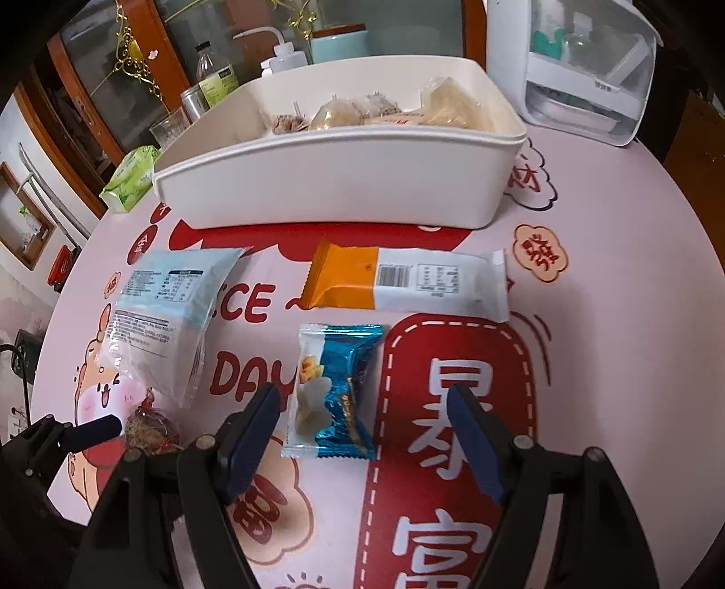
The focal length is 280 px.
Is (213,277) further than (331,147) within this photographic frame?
Yes

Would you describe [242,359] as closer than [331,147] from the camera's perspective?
No

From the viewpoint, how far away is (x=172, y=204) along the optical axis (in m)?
0.201

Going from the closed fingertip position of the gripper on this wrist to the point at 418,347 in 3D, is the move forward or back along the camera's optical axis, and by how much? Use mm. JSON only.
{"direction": "forward", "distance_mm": 31}

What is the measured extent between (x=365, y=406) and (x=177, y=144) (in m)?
0.306

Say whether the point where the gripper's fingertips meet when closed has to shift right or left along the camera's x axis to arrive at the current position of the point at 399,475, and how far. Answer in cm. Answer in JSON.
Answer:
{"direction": "right", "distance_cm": 1.8}

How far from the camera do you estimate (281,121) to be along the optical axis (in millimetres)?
285

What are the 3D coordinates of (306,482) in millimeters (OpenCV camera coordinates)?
(-32, 97, 133)

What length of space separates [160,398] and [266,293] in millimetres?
123

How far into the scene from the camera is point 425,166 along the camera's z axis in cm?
14.4

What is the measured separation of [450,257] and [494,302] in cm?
3.9

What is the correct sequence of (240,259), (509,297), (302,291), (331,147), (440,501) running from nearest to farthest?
(440,501), (331,147), (509,297), (302,291), (240,259)

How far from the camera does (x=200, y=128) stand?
224mm

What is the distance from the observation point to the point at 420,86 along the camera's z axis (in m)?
0.261

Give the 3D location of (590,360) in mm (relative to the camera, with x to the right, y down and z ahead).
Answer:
(151, 32, 136)

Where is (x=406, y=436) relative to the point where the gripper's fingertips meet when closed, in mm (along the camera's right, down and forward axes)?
(22, 32, 9)

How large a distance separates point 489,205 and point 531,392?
125mm

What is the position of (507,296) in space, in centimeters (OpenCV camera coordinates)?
(9.6, -1.0, 16.6)

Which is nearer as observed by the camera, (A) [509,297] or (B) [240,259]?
(A) [509,297]

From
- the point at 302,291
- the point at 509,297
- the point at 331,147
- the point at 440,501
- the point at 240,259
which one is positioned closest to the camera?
the point at 440,501

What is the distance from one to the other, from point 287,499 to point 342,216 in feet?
0.648

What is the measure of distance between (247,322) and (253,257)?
60 millimetres

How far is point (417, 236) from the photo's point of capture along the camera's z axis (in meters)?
0.198

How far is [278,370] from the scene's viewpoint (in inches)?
6.54

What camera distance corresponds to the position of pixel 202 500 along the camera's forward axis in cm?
4.8

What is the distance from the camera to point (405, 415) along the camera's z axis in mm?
144

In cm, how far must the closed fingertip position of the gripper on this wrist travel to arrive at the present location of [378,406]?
2.6
